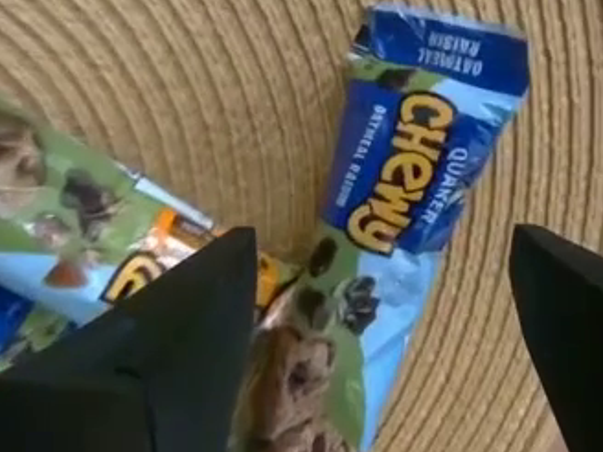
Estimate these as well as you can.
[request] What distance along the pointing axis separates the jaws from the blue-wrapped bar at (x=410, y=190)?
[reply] Estimated 2.3 cm.
